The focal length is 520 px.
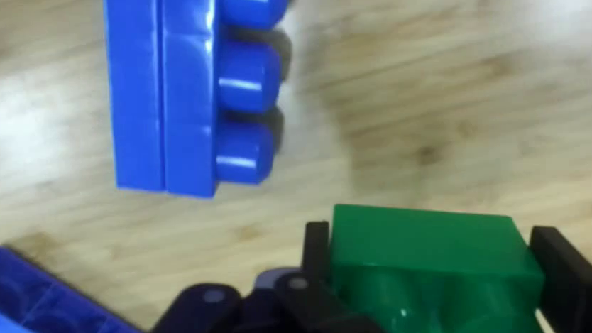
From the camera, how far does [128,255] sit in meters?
0.265

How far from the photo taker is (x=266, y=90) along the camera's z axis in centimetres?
19.1

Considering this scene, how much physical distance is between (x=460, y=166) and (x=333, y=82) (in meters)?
0.068

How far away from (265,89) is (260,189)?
0.065m

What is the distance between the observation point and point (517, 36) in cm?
20.0

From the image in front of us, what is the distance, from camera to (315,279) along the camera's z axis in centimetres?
12.2

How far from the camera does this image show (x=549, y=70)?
20.4cm

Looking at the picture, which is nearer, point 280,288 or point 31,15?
point 280,288

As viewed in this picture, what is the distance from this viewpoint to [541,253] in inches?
5.84

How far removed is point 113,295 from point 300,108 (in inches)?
5.66

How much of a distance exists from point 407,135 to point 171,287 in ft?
0.473

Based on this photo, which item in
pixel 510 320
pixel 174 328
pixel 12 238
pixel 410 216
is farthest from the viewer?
pixel 12 238

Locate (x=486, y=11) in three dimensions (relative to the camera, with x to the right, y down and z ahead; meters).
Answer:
(0.073, -0.059, 0.197)

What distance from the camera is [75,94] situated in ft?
0.751

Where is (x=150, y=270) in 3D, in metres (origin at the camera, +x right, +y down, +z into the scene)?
(-0.073, 0.053, 0.268)

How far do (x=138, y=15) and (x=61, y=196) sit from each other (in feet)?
0.372

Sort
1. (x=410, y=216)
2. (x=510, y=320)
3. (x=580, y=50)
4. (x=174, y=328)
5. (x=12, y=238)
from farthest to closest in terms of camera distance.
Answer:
1. (x=12, y=238)
2. (x=580, y=50)
3. (x=410, y=216)
4. (x=510, y=320)
5. (x=174, y=328)

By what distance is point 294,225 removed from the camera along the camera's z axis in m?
0.249

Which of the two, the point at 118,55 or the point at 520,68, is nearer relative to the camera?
the point at 118,55

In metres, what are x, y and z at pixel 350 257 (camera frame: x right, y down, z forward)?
(0.016, 0.027, 0.153)

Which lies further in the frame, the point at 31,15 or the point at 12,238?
the point at 12,238

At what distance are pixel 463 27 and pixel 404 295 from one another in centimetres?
11.3

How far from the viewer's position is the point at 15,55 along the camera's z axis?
22.3 centimetres
